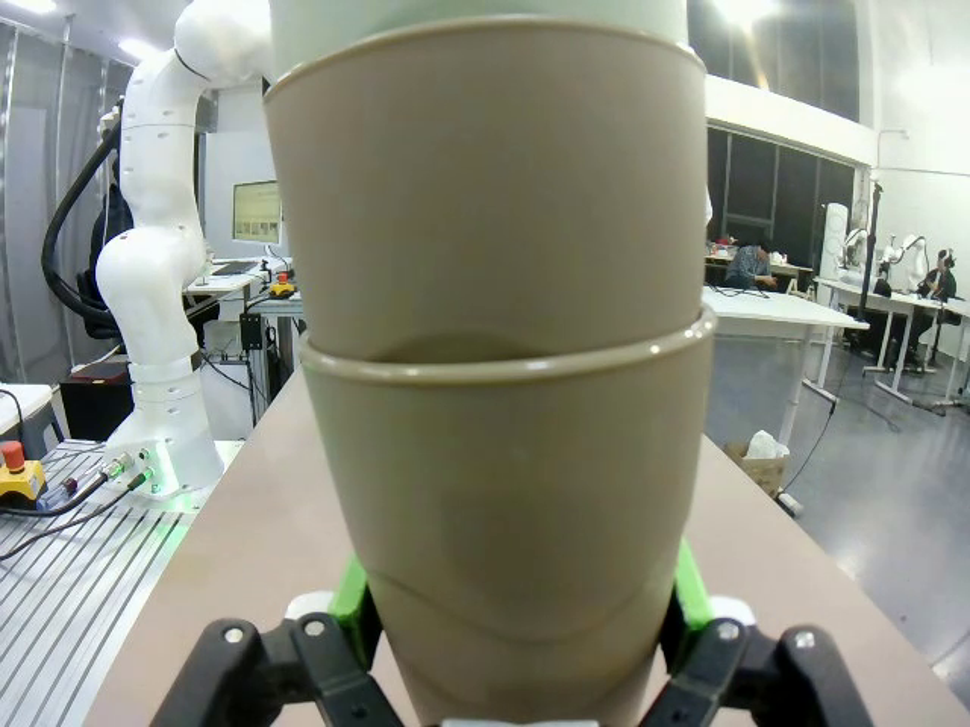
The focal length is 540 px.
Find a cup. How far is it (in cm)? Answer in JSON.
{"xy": [513, 492], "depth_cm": 7.1}
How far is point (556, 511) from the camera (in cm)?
7.2
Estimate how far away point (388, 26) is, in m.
0.055
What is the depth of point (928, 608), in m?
1.391
